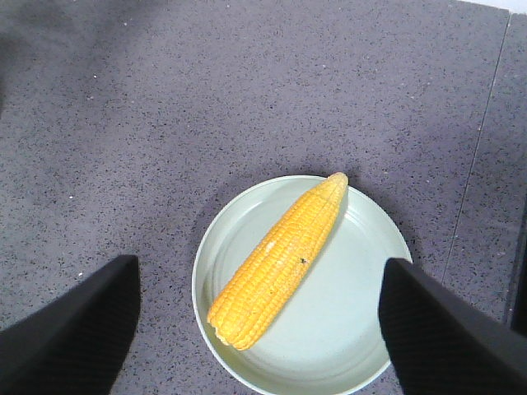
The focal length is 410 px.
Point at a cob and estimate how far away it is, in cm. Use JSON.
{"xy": [260, 287], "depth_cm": 33.7}
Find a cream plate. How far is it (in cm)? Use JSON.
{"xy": [323, 347], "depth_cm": 35.4}
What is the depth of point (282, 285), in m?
0.342
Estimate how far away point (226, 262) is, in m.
0.390
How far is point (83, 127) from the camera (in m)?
0.481
